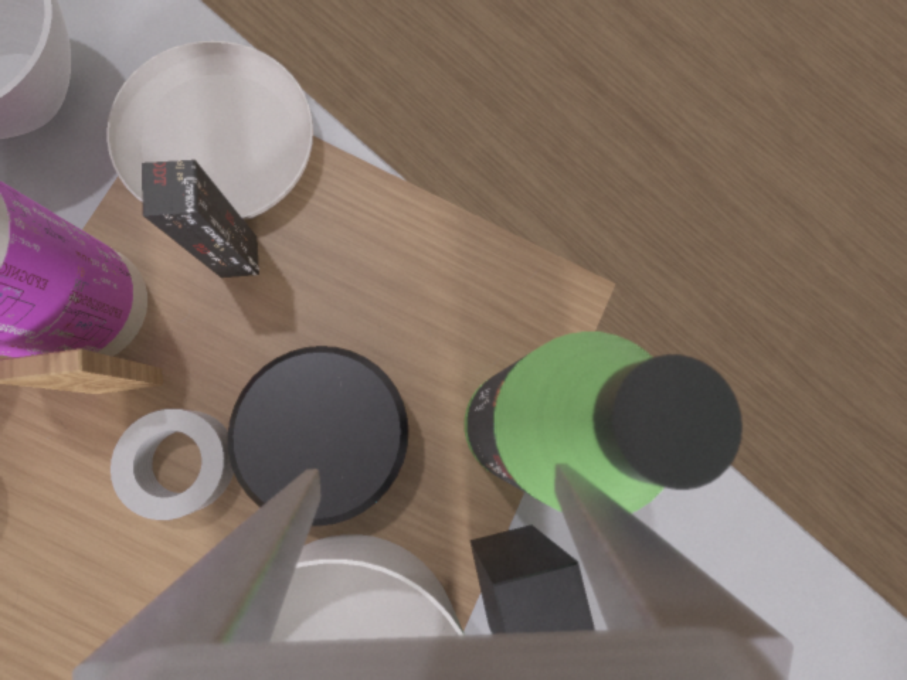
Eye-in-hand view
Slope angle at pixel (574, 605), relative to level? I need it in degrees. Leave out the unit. 0
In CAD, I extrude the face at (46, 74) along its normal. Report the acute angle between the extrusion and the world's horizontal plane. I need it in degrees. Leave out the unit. 12
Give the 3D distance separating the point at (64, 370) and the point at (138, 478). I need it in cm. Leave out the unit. 7.2
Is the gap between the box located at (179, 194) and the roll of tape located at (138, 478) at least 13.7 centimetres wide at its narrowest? No.
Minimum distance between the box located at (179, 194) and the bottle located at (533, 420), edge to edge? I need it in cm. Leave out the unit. 13.5
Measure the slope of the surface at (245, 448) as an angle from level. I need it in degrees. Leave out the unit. 0
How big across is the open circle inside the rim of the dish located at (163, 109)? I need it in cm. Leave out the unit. 10.6
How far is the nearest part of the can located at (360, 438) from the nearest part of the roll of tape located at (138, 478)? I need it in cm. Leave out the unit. 0.6
